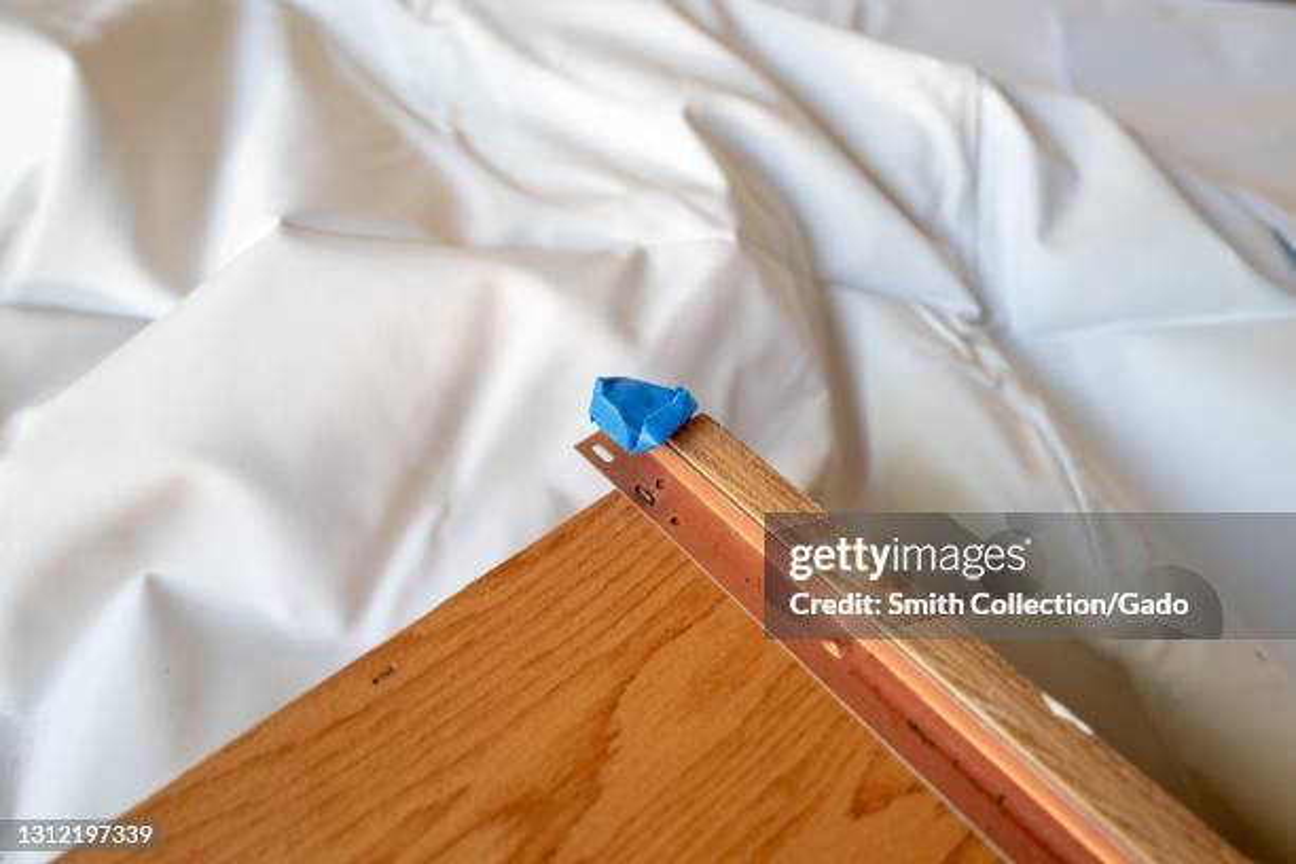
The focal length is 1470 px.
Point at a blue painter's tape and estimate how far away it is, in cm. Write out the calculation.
Pixel: (638, 411)
Endpoints: (589, 409), (691, 416)
Size in pixels = √((691 − 589)² + (416 − 409)²) = 102 px
Actual size ≈ 2.8 cm
Distance from the camera = focal length × actual size / size in pixels = 1470 × 2.8 / 102 = 40.4 cm
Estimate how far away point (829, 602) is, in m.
0.376
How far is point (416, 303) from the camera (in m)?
0.486
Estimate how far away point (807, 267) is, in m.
0.557
